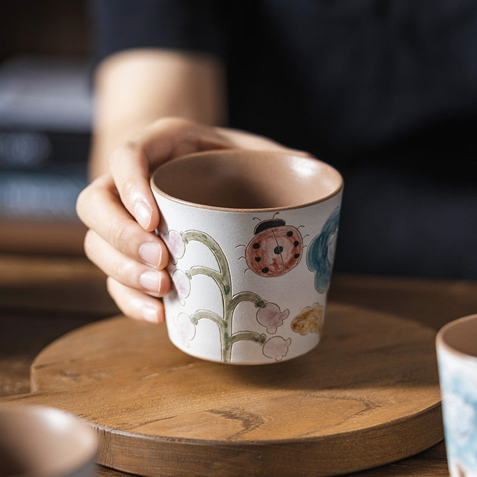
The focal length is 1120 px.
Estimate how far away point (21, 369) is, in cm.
57.5
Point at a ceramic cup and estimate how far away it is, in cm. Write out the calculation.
Location: (247, 251)
Edges: (245, 362), (249, 151)
Size in pixels = sqrt((249 - 245)^2 + (362 - 151)^2) = 211 px
Actual size ≈ 9.6 cm
Depth = focal length * actual size / size in pixels = 1120 * 9.6 / 211 = 51.0 cm
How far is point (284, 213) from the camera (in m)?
0.48
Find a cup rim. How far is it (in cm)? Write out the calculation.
Location: (251, 209)
Edges: (149, 180), (343, 182)
Size in pixels = sqrt((343 - 149)^2 + (182 - 180)^2) = 194 px
Actual size ≈ 8.7 cm
Depth = focal length * actual size / size in pixels = 1120 * 8.7 / 194 = 50.2 cm
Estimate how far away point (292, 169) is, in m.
0.55
